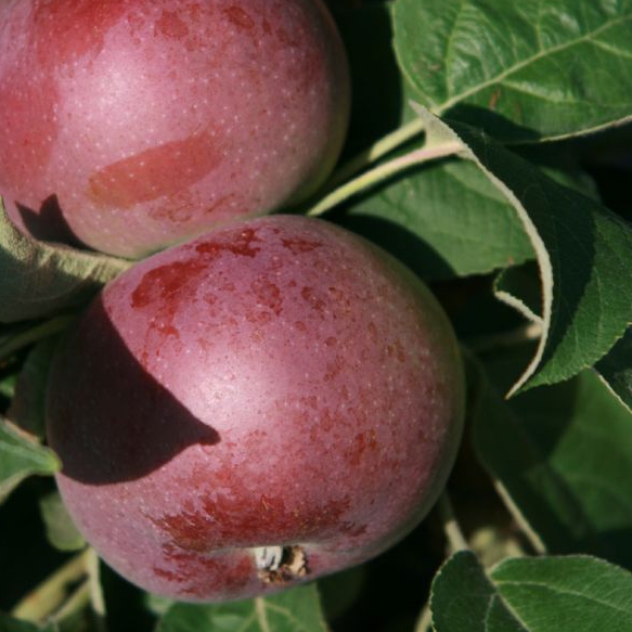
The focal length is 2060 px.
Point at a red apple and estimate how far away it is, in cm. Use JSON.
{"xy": [254, 411], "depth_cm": 36.2}
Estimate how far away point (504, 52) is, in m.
0.41
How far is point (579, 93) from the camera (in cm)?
40.3
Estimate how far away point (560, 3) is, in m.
0.41
